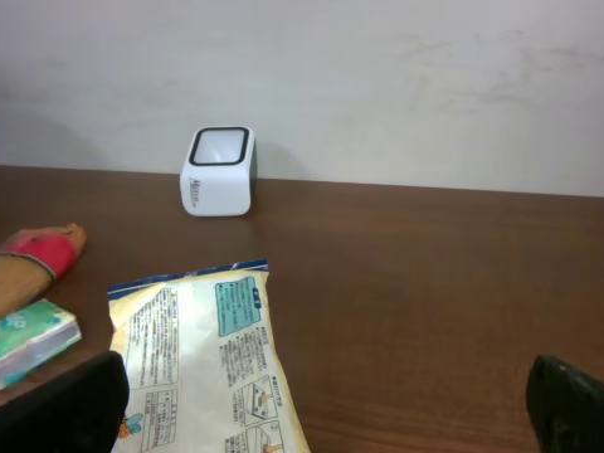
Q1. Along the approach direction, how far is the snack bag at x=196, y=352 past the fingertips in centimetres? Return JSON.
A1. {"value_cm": 15.4}

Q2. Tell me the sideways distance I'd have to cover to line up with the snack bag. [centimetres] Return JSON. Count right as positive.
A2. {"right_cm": -9.2}

